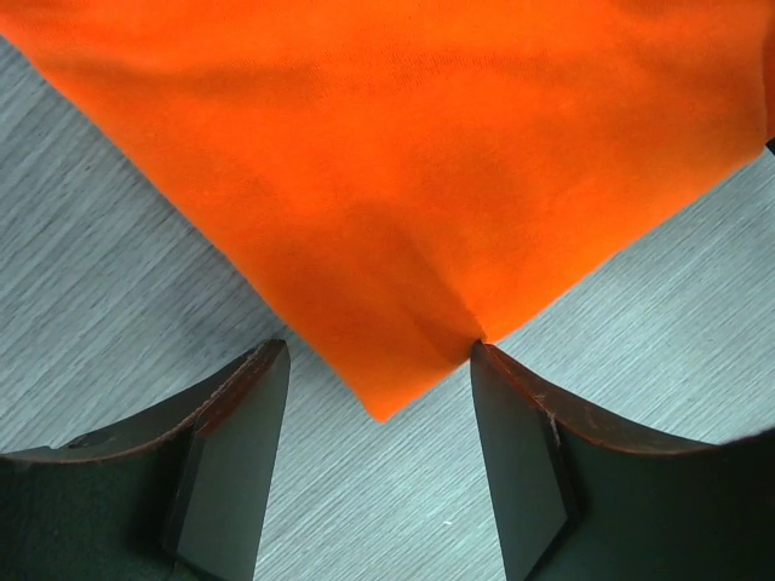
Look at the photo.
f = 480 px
Q: What's the approach distance from the fingertips to the orange cloth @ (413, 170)? In inches, please. Roughly is fine. Write numbers in words.
A: One inch
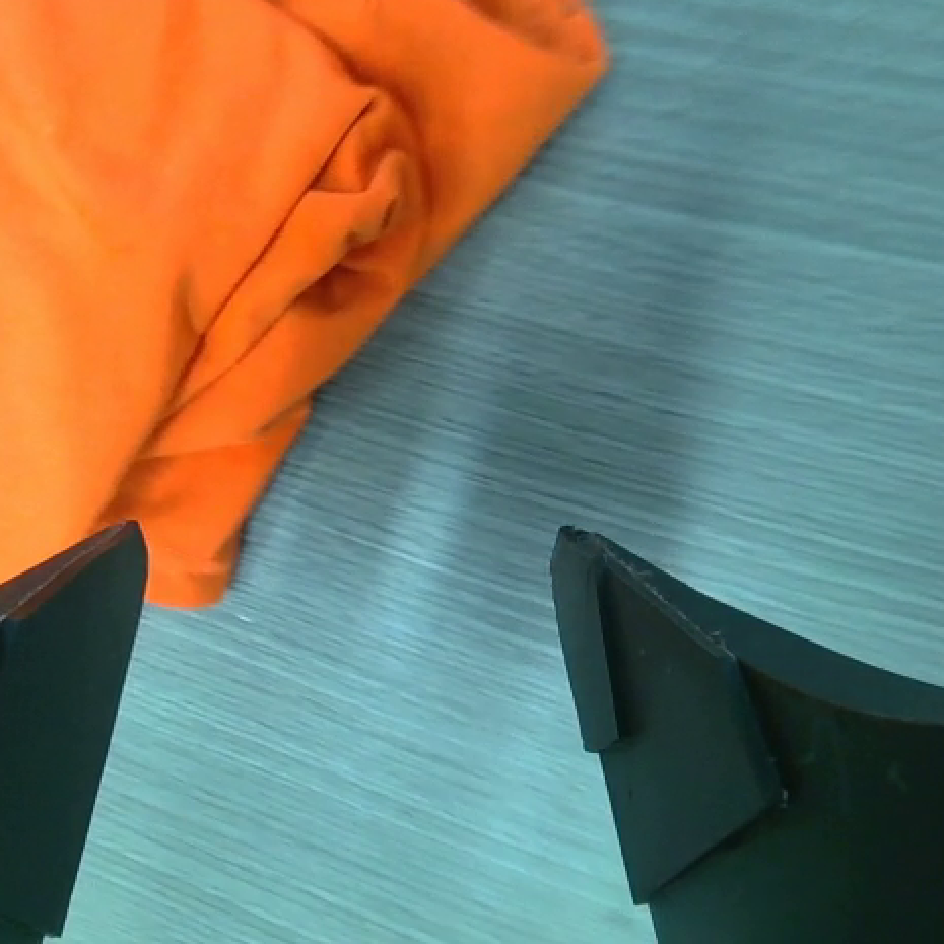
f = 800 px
Q: What's the approach distance from the fingertips to the orange cloth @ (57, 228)? In inches, please. Roughly is fine. Write numbers in words.
A: Three inches
